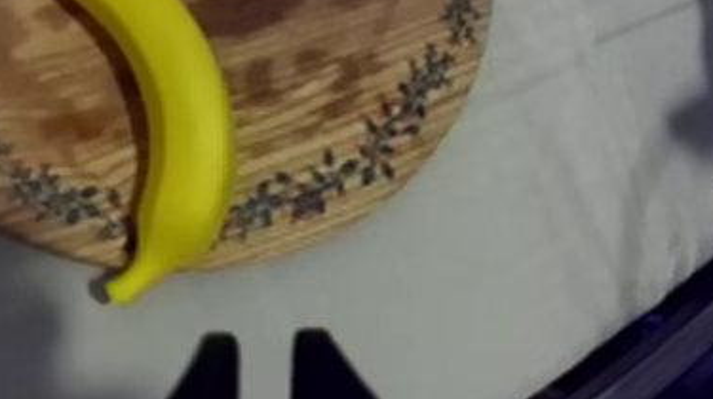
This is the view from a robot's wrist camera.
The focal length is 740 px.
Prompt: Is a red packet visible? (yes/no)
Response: no

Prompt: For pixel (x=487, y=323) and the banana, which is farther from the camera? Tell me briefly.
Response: Pixel (x=487, y=323) sits farther back.

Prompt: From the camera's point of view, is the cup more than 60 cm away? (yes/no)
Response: I can't see the cup here.

